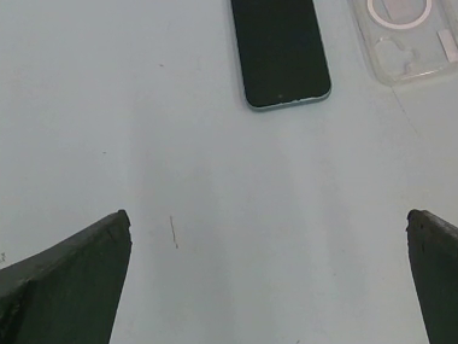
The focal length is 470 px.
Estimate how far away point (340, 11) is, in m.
0.41
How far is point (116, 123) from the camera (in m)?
0.40
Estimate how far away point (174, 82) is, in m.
0.40
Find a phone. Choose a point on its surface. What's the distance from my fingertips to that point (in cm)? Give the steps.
Where the fingertips would meet: pixel (269, 226), depth ≈ 14.9 cm
Phone: pixel (283, 60), depth ≈ 38.9 cm
Ahead = object depth − fingertip depth = 38.9 − 14.9 = 24.0 cm
Right of the fingertips ≈ 0.9 cm
Down from the fingertips ≈ -10.8 cm
Distance = √(ahead² + right² + down²) = √(24.0² + 0.9² + (-10.8)²) = 26.3 cm
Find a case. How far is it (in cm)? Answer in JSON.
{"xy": [400, 4], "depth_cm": 40.3}
